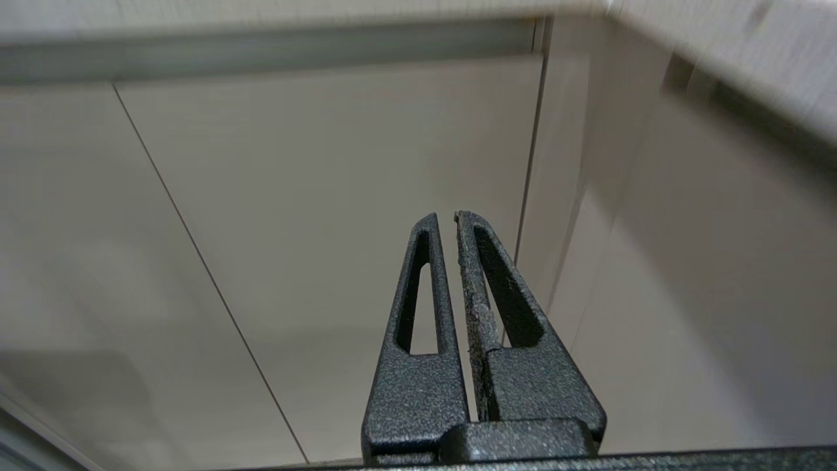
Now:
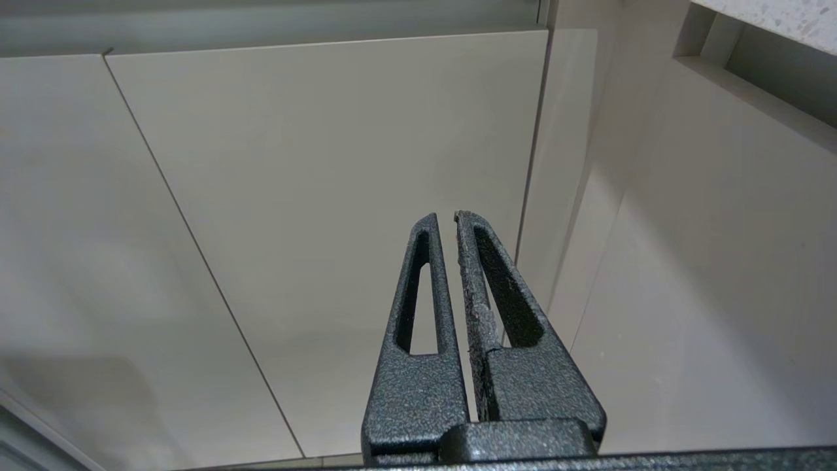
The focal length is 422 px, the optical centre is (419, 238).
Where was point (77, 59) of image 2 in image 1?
[87, 86]
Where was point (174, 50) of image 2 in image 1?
[181, 78]
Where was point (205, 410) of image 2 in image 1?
[206, 422]
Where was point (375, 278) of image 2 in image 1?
[375, 293]
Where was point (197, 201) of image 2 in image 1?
[201, 220]
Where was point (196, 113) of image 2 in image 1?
[201, 137]
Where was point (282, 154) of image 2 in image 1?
[285, 175]
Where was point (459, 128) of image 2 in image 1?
[457, 150]
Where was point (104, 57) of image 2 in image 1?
[114, 86]
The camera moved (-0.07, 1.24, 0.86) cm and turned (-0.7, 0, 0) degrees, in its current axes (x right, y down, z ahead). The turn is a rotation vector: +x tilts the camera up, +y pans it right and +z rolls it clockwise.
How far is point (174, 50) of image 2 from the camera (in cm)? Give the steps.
In image 1: (181, 78)
Lens distortion: small
Corrected for the turn = (181, 78) rotated by (0.7, 0, 0) degrees = (180, 72)
Shift in y = 72 - 50 = 22 px
Pixels from centre = 72 - 238 = -166 px
Depth = (focal length * move down - pixels from centre * move ahead) / shift = (422 * 1.24 - (-166) * 0.86) / 22 = (523.28 - (-142.76)) / 22 = 666.04 / 22 = 30.3 cm
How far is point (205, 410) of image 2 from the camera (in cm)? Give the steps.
In image 1: (206, 422)
Lens distortion: small
Corrected for the turn = (206, 422) rotated by (0.7, 0, 0) degrees = (207, 416)
Shift in y = 416 - 410 = 6 px, too small to triangulate
Depth ~ 61.2 cm
